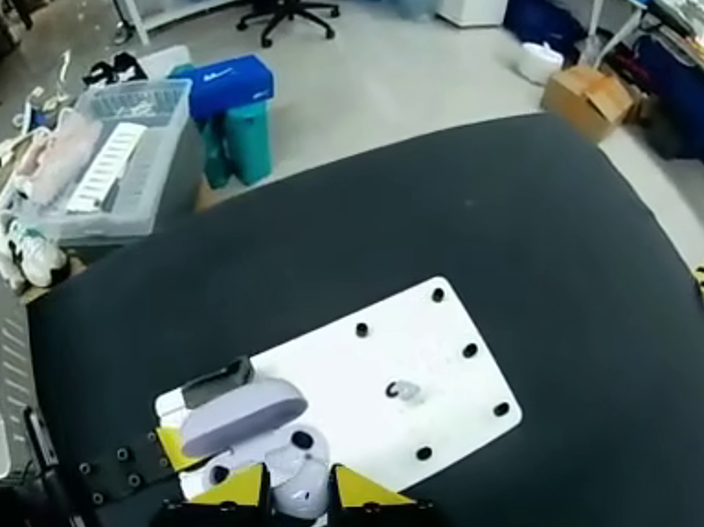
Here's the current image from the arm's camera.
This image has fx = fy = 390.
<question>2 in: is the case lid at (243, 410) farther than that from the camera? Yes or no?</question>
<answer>yes</answer>
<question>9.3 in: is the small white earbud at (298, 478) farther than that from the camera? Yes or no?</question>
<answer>no</answer>
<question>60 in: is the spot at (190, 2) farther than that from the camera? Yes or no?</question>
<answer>yes</answer>
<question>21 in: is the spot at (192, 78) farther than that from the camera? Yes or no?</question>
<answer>yes</answer>
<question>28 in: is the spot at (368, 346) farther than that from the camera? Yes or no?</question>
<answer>no</answer>
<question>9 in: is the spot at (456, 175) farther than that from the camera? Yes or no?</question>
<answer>yes</answer>
